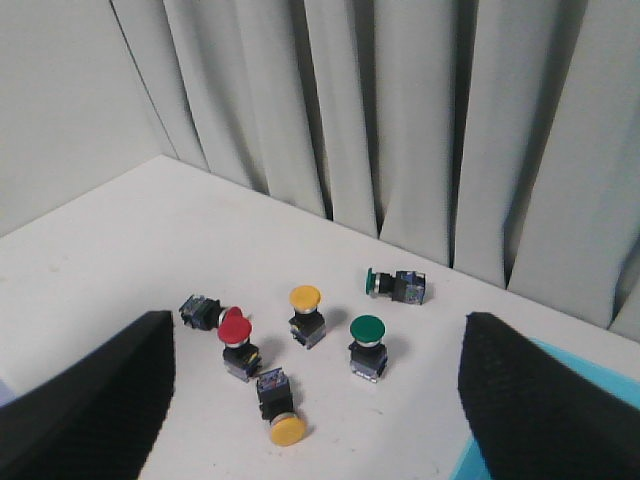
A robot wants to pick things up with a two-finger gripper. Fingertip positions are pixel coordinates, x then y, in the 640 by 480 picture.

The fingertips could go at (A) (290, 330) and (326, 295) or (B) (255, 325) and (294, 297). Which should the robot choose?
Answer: A

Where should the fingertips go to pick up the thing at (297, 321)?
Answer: [[284, 315], [330, 307]]

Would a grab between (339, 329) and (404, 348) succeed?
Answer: Yes

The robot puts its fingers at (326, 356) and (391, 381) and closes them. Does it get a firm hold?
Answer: No

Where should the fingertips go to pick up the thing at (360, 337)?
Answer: [[342, 345], [394, 344]]

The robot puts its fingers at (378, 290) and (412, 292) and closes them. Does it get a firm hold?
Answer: No

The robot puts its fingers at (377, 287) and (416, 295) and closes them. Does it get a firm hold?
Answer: No

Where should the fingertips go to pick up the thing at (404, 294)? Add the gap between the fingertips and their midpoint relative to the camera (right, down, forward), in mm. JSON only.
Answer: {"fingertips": [[362, 295], [427, 286]], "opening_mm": 89, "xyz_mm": [107, 85, 668]}

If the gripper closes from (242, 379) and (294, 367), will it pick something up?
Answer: No

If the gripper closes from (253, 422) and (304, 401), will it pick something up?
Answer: Yes

